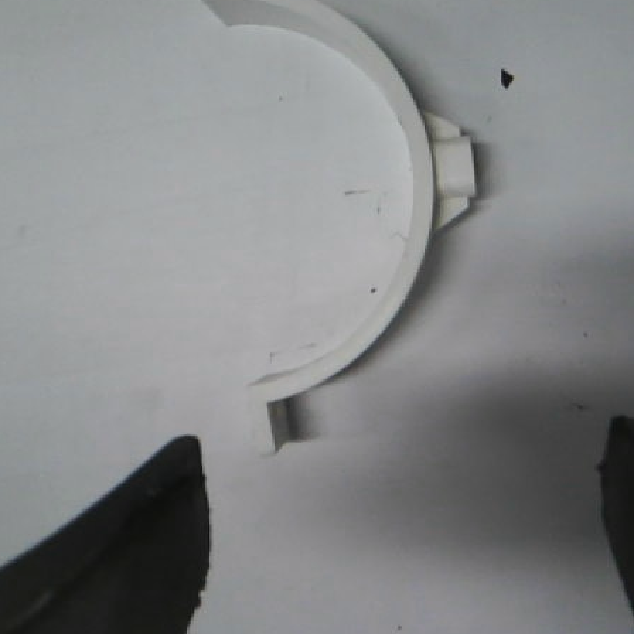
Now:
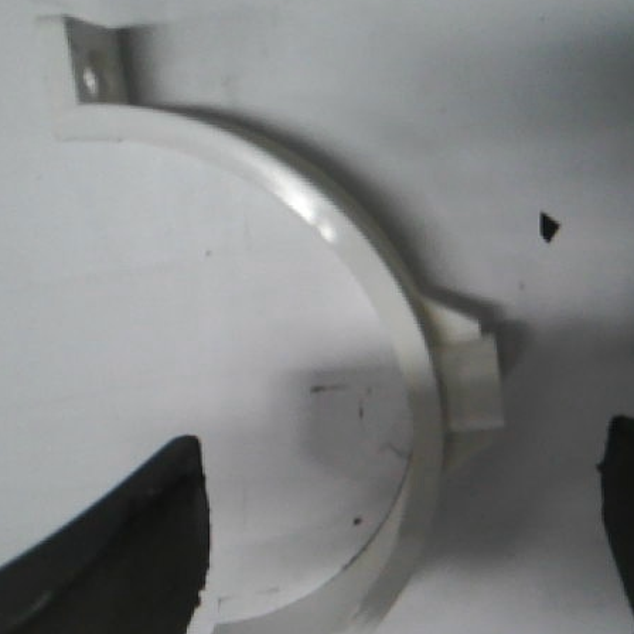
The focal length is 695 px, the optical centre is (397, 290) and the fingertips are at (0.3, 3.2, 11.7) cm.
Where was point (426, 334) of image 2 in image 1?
[425, 130]
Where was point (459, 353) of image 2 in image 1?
[445, 143]
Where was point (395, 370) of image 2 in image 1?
[404, 176]
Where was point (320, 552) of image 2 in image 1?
[346, 314]
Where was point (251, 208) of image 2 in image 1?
[313, 64]
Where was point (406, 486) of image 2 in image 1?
[407, 255]
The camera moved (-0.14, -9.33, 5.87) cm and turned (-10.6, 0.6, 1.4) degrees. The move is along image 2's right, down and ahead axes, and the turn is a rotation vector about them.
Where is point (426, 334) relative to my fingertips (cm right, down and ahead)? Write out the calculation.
Same point in image 1: (425, 130)
Lens distortion: small
Corrected for the turn = (425, 130) rotated by (10.6, -0.6, -1.4) degrees = (413, -14)
Parallax in y = -14 - 334 = -348 px
Pixels from centre = -14 - 290 = -304 px
Depth = (focal length * move down - pixels from centre * move ahead) / parallax = (695 * (-9.33) - (-304) * 5.87) / (-348) = (-6484.35 - (-1784.48)) / (-348) = -4699.87 / (-348) = 13.5 cm
Right of the camera = (x - centre x) * depth / focal length = (426 - 397) * 13.5 / 695 = 0.6 cm
Down from the camera = (y - centre y) * depth / focal length = (334 - 290) * 13.5 / 695 = 0.9 cm
From the fingertips = (right, down, depth) - fingertips = (0.6, 0.9, 13.5) - (0.3, 3.2, 11.7) = (0.3, -2.3, 1.8) cm
Between the fingers? no
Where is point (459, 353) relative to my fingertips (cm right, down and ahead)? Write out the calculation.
Same point in image 1: (445, 143)
Lens distortion: small
Corrected for the turn = (445, 143) rotated by (10.6, -0.6, -1.4) degrees = (435, 1)
Parallax in y = 1 - 353 = -352 px
Pixels from centre = 1 - 290 = -289 px
Depth = (focal length * move down - pixels from centre * move ahead) / parallax = (695 * (-9.33) - (-289) * 5.87) / (-352) = (-6484.35 - (-1696.43)) / (-352) = -4787.92 / (-352) = 13.6 cm
Right of the camera = (x - centre x) * depth / focal length = (459 - 397) * 13.6 / 695 = 1.2 cm
Down from the camera = (y - centre y) * depth / focal length = (353 - 290) * 13.6 / 695 = 1.2 cm
From the fingertips = (right, down, depth) - fingertips = (1.2, 1.2, 13.6) - (0.3, 3.2, 11.7) = (0.9, -2.0, 1.9) cm
Between the fingers? no
